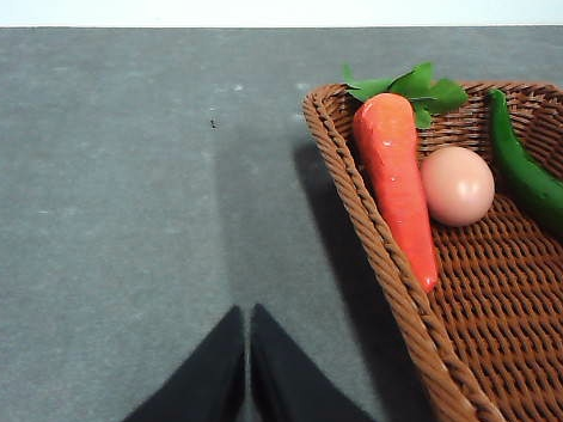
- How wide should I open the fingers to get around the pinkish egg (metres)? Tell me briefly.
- Roughly 0.041 m.
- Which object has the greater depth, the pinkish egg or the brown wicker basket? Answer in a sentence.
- The pinkish egg is the farther one.
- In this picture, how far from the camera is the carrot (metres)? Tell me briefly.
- About 0.336 m.
